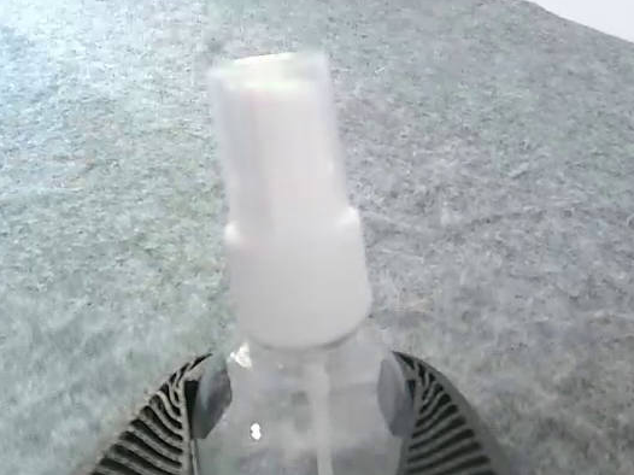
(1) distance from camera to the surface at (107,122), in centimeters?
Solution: 31.0 cm
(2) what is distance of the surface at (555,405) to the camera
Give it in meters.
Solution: 0.196 m
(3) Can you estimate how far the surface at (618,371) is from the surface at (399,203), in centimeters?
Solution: 11.7 cm
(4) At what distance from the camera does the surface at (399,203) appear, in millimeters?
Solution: 264 mm
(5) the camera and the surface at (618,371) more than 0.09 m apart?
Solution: Yes
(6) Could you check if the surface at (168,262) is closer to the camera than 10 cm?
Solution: No
